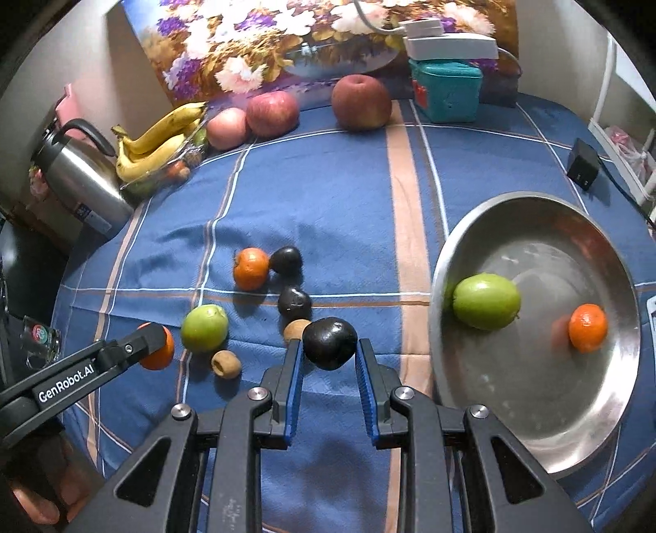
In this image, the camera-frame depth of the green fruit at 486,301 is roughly 143 millimetres.
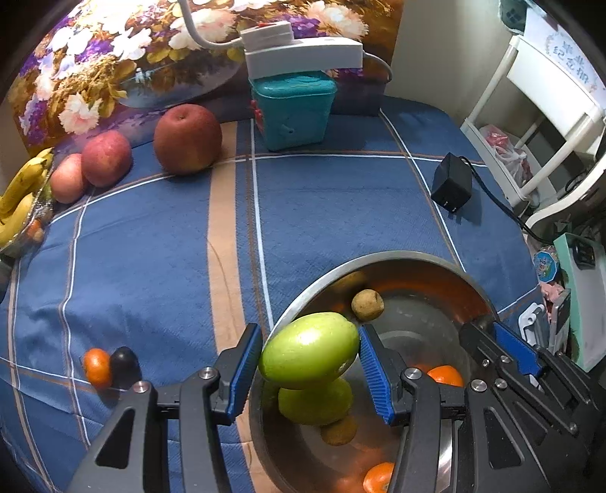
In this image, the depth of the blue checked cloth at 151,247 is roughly 187 millimetres.
